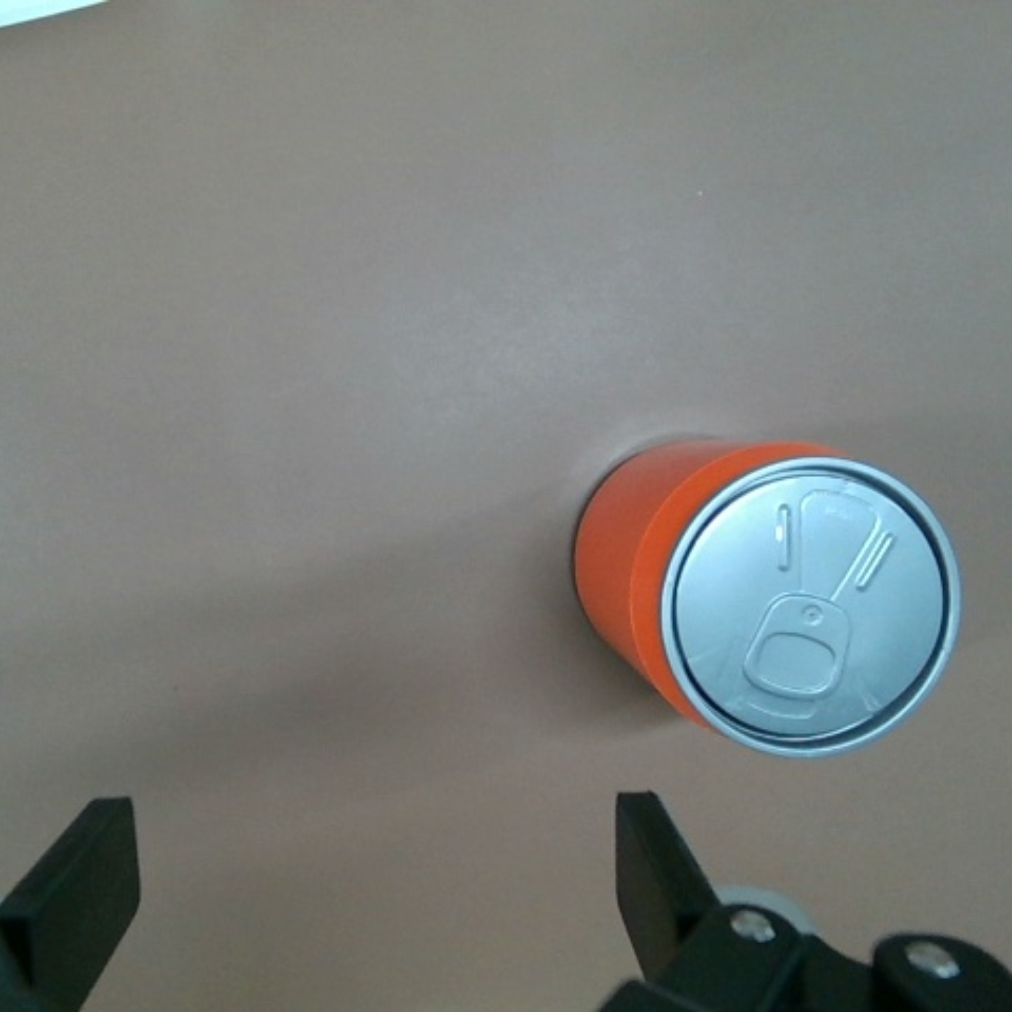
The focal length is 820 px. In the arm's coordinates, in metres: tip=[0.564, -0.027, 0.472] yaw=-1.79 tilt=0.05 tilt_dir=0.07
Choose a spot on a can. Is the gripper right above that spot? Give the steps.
Can: pixel (774, 580)
Going straight down, the gripper lands at: (420, 543)
Error right in the image ≈ 0.196 m
Error up in the image ≈ 0.000 m
Image right, in the arm's axes = (cos(yaw), sin(yaw)) = (cos(-1.79), sin(-1.79)) = (-0.217, -0.976)
Image up, in the arm's axes = (-sin(yaw), cos(yaw)) = (0.976, -0.217)
Move = error right × image right + error up × image up = 0.196 × (-0.217, -0.976) + 0.000 × (0.976, -0.217) = (-0.043, -0.191) m
New position = tip + move = (0.564, -0.027) + (-0.043, -0.191) = (0.521, -0.218) m
Length of the move = √((-0.043)² + (-0.191)²) = 0.196 m
Lined up (within 0.02 m)? 0.196 ≥ 0.02, so no
